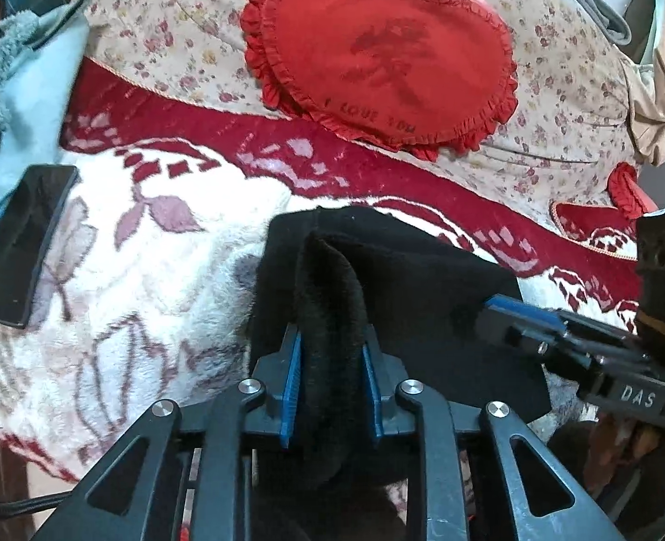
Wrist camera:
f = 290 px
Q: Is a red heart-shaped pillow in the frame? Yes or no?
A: Yes
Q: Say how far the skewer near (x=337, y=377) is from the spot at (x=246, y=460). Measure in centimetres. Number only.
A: Not in the image
